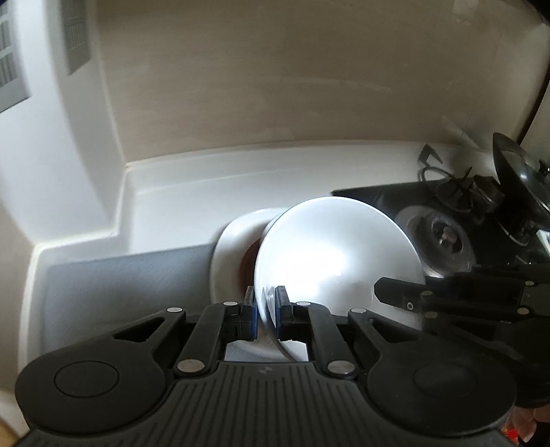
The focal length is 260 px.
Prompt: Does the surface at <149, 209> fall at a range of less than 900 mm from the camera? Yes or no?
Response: yes

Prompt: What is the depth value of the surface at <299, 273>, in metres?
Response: approximately 0.171 m

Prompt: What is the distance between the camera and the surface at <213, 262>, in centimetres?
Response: approximately 32.4 cm

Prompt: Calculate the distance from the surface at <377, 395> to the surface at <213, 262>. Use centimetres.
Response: approximately 29.5 cm

